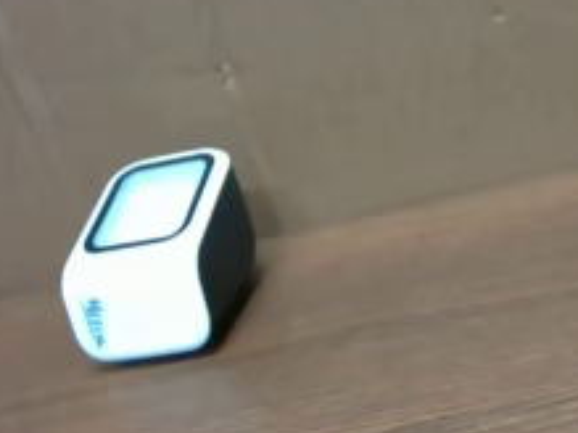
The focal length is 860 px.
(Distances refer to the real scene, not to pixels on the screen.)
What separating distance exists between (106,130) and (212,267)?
18.3 cm

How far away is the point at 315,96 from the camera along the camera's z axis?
61.9 cm

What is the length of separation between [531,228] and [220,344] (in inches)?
8.18

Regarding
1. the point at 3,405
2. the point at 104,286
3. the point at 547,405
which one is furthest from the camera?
the point at 3,405

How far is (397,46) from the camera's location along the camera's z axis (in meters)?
0.591

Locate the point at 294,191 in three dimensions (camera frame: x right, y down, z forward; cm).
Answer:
(0.7, -1.8, 65.2)

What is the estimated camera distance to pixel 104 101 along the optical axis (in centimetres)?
65.5

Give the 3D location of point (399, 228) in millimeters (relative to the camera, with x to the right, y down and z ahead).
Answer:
(79, 8, 604)

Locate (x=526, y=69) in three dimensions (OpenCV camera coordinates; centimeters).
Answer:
(16.4, -10.2, 57.8)

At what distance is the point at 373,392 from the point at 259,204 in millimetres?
258

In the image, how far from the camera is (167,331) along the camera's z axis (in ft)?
1.719

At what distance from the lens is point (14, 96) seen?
0.668 metres

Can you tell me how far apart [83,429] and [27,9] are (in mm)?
297

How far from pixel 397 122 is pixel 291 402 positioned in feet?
0.795

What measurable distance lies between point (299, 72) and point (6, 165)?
23.3 cm

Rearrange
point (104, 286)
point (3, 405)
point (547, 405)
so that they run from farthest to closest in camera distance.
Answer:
point (3, 405), point (104, 286), point (547, 405)

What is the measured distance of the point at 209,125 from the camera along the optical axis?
25.42 inches

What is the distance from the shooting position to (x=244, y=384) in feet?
1.593

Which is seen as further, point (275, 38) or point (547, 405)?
point (275, 38)

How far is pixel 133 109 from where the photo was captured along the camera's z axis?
0.652 m

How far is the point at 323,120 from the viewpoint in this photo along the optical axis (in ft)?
2.050
